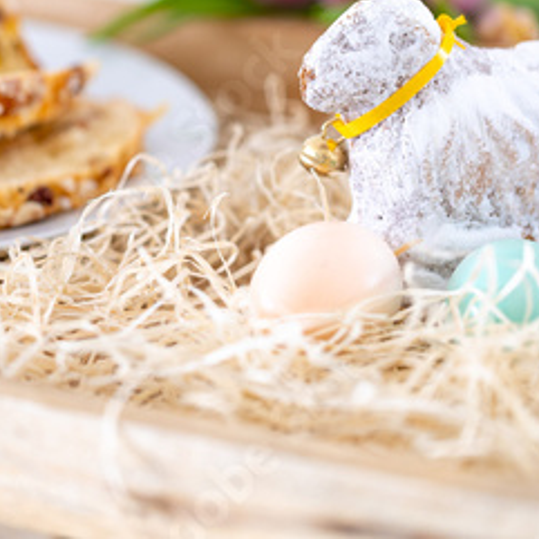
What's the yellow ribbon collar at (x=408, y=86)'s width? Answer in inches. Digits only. 0.2
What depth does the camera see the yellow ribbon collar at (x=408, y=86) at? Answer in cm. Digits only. 65.6
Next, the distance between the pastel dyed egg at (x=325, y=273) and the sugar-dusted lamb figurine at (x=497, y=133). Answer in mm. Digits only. 85
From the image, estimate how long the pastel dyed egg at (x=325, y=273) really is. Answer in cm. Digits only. 5.1
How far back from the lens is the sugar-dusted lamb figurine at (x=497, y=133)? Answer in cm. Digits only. 66.1
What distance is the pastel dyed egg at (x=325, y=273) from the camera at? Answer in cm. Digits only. 63.4
